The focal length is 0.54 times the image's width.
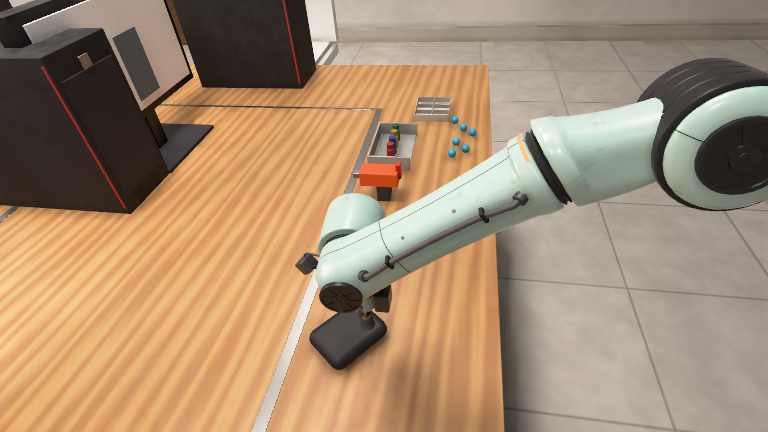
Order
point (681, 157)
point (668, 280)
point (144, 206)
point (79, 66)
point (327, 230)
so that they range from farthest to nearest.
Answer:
1. point (668, 280)
2. point (144, 206)
3. point (79, 66)
4. point (327, 230)
5. point (681, 157)

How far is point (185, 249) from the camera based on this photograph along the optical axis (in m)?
1.05

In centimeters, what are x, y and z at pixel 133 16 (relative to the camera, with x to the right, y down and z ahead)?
(-73.7, -58.7, 125.4)

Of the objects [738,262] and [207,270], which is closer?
[207,270]

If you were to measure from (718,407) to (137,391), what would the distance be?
5.716ft

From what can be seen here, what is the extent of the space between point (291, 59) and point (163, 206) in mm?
800

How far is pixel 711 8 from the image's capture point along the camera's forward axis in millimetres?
3826

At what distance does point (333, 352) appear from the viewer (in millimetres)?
766

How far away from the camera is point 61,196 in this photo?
3.839 ft

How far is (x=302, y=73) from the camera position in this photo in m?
1.72

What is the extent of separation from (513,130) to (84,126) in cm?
251.1

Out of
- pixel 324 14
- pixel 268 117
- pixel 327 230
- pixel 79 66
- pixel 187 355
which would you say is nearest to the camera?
pixel 327 230

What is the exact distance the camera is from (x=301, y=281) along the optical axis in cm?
94.5

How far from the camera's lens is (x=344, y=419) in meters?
0.71

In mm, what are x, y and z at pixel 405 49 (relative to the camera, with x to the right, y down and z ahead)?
(214, -1657, 4239)

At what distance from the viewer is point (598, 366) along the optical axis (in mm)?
1576

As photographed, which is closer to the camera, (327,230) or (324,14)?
(327,230)

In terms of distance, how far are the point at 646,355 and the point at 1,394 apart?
6.178ft

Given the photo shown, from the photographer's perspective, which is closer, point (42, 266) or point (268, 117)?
point (42, 266)

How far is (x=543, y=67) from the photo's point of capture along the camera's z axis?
12.116ft

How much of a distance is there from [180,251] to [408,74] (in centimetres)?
117.7

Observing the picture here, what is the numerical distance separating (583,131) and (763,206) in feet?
8.39

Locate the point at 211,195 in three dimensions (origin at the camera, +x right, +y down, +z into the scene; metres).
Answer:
(-0.492, -0.058, 1.215)
